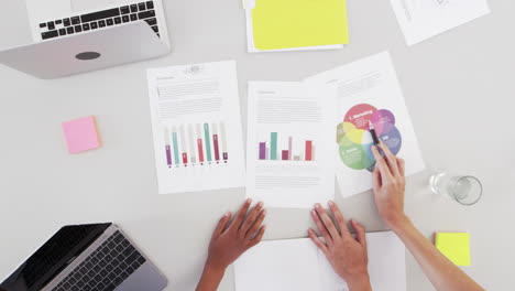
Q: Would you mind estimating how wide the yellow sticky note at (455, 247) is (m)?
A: Roughly 0.070m
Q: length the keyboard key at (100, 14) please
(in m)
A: Roughly 0.082m
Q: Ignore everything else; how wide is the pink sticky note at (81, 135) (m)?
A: Roughly 0.081m
